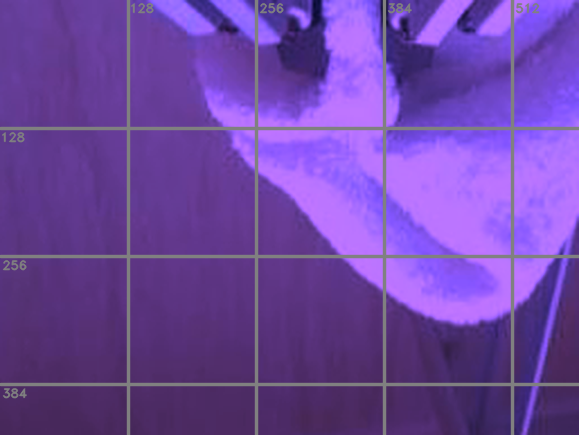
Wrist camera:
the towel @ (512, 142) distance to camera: 22.4 cm.
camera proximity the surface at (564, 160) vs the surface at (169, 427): The surface at (564, 160).
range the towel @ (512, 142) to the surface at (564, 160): 1.8 cm.
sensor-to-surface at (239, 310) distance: 106.8 cm.
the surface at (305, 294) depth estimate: 102.8 cm.
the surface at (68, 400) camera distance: 112.0 cm.
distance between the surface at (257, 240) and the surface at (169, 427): 26.7 cm.
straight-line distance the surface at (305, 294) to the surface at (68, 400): 37.7 cm.
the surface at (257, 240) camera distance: 103.5 cm.
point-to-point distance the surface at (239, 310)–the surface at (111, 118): 26.0 cm.
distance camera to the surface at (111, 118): 102.3 cm.
